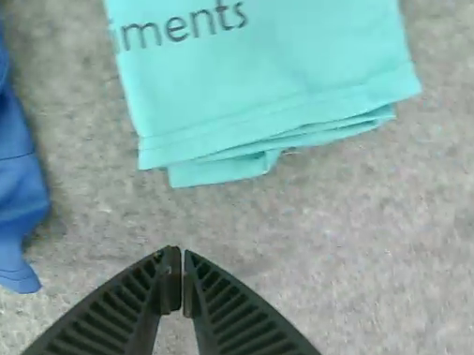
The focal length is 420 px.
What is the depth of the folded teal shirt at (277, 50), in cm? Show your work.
Real span ≈ 14.9 cm
Opposite edges: (122, 83), (402, 24)
Span in pixels = √((402 − 122)² + (83 − 24)²) = 286 px
Distance from the camera = focal length × real span / span in pixels = 420 × 14.9 / 286 = 21.9 cm
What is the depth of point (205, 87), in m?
0.222
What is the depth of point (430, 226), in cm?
26.6
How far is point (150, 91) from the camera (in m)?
0.222
